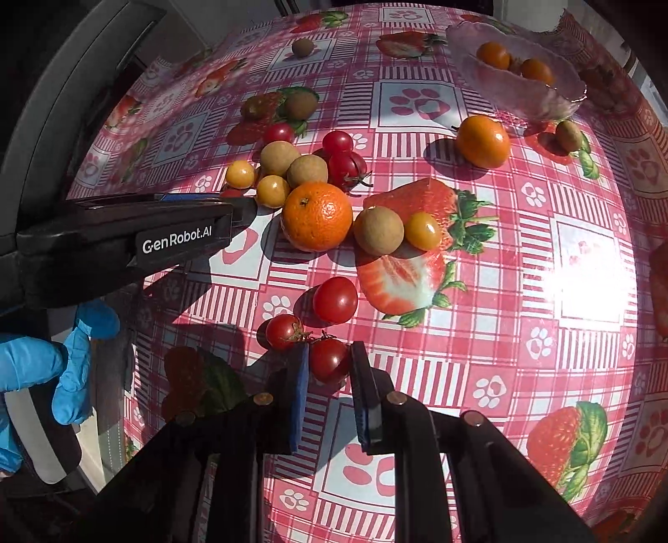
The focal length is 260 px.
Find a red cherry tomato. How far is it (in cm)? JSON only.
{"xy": [335, 298], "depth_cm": 12.4}
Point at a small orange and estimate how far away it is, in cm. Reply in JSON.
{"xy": [316, 217], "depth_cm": 12.1}
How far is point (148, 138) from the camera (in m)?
0.260
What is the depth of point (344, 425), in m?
0.126
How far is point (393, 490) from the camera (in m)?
0.108
